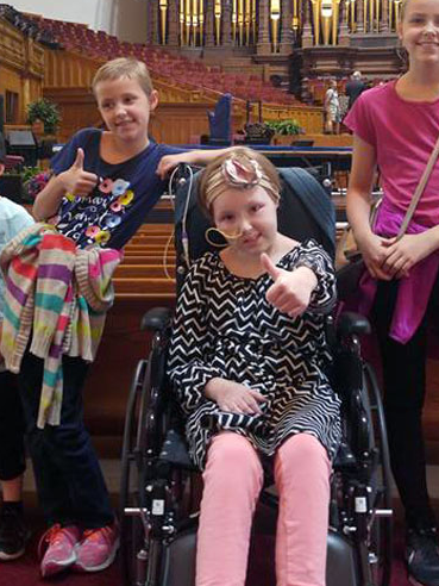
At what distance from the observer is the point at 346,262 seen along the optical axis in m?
1.88

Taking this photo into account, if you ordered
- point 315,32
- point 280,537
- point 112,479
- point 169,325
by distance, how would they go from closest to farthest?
1. point 280,537
2. point 169,325
3. point 112,479
4. point 315,32

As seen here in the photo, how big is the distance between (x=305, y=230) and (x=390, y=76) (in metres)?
11.6

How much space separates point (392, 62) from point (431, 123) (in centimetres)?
1153

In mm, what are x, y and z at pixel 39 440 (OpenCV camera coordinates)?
(-418, 342, 1816)

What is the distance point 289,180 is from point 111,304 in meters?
0.51

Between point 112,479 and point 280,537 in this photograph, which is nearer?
point 280,537

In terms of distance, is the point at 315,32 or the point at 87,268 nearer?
the point at 87,268

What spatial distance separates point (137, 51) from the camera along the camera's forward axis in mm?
12216

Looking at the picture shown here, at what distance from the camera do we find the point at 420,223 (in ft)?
5.70

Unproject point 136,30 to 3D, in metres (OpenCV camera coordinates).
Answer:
(-1.44, -4.53, 13.59)

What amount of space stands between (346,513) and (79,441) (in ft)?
2.35

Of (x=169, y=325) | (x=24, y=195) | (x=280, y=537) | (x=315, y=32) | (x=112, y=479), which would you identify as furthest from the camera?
(x=315, y=32)

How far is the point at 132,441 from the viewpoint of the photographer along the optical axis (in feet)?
5.38

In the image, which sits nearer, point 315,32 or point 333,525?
point 333,525

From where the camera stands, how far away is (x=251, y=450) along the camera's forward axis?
4.55 ft

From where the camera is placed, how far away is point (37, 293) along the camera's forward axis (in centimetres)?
175

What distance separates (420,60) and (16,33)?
32.1ft

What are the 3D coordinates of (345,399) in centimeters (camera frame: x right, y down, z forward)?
(26, 22, 159)

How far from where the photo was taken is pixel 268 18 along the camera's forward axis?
13005 mm

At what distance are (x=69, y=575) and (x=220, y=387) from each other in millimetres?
719

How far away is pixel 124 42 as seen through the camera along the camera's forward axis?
13.5 meters

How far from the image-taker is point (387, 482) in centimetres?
142
